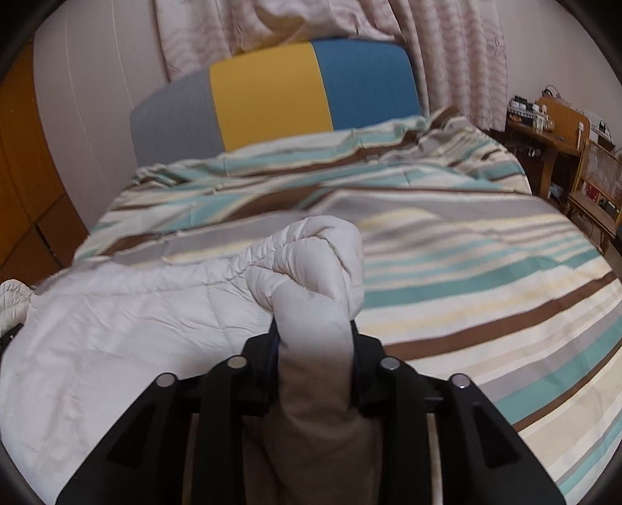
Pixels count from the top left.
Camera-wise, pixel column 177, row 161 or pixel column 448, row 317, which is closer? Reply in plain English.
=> Should be pixel column 448, row 317.
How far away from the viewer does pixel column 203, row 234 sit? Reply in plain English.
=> Pixel column 203, row 234 sits about 30.5 centimetres away.
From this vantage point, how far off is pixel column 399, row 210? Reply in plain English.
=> Estimated at 23.8 centimetres.
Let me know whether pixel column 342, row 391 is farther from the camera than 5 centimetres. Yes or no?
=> yes
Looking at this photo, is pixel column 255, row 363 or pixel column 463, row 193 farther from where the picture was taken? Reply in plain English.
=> Pixel column 463, row 193 is further.
